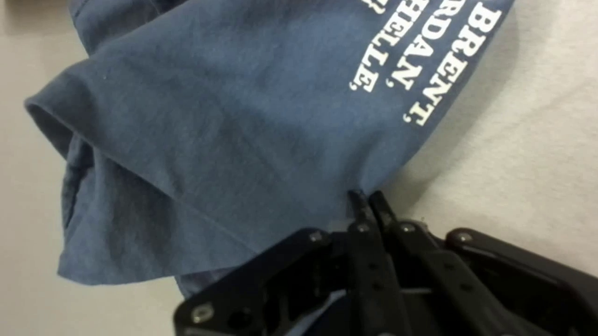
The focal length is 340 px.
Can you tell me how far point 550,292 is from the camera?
9.6 cm

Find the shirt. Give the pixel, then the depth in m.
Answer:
[224, 117], 0.166 m

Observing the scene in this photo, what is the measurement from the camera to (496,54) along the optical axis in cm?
16.9

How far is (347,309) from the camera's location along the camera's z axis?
8.9cm

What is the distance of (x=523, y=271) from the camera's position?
0.101 m

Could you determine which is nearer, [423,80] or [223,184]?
[423,80]

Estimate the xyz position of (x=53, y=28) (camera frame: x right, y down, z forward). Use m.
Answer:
(-0.237, -0.135, 0.330)

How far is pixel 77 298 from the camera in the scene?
1.196 ft

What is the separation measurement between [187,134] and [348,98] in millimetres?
78

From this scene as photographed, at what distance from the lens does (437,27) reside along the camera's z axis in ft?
0.453

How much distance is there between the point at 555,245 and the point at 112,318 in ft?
1.220

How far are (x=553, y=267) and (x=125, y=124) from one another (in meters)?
0.181

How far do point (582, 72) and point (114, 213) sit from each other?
227 millimetres

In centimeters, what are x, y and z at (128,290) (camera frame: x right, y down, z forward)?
(-16.1, 11.5, 32.3)

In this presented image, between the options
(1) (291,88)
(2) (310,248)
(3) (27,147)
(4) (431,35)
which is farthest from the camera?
(3) (27,147)

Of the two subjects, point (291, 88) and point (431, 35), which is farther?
point (291, 88)

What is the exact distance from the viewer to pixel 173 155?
0.539 feet

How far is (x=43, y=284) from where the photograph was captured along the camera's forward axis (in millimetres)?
392
